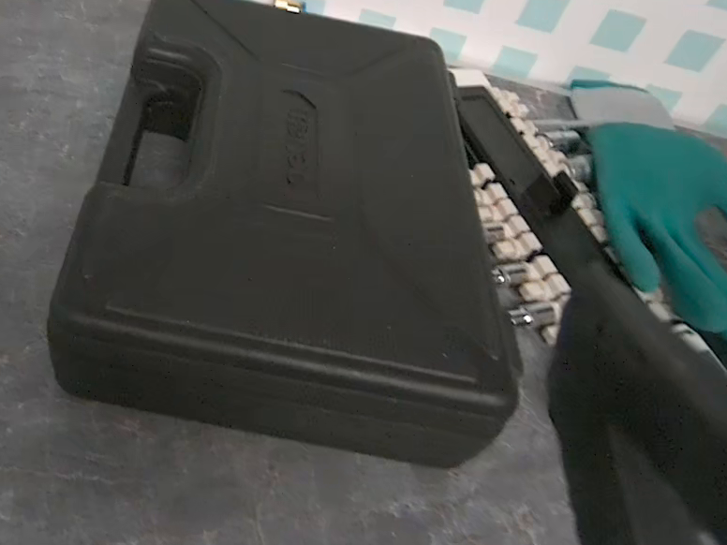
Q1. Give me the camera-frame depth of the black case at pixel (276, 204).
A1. Approximately 305 millimeters.

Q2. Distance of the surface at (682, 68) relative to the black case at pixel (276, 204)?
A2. Approximately 371 millimeters.

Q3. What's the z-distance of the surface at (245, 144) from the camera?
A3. Approximately 322 millimeters.

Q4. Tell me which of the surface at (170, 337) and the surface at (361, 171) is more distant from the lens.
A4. The surface at (361, 171).

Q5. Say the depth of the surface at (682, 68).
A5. Approximately 528 millimeters.

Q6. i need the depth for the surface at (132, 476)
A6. Approximately 279 millimeters.

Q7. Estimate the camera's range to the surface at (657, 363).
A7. Approximately 91 millimeters.

